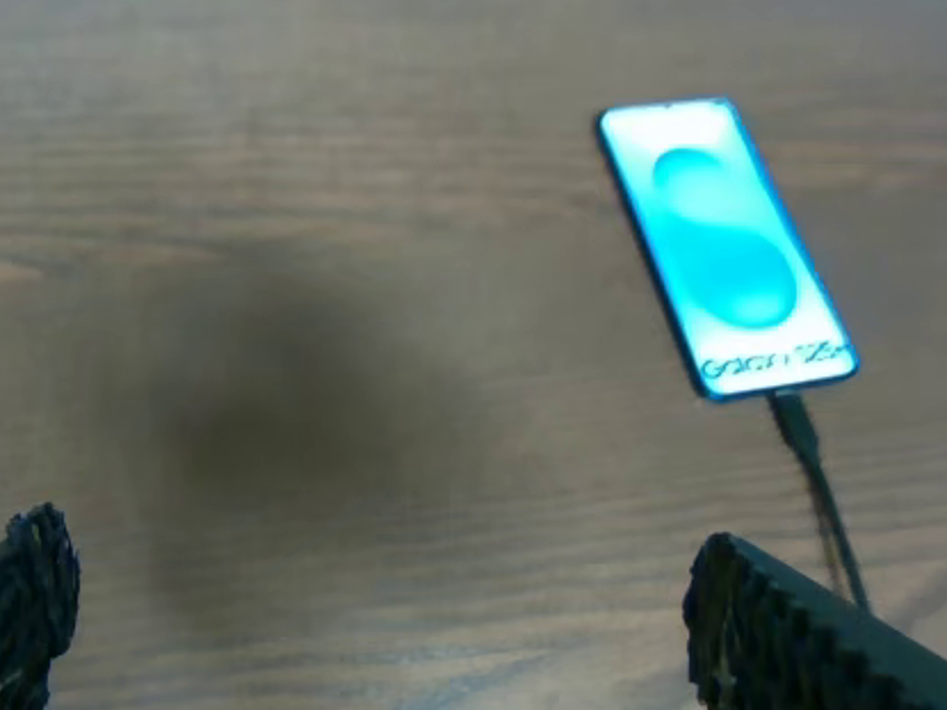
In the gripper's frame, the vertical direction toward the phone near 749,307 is down.
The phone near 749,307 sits 28.9 centimeters from the gripper's fingertips.
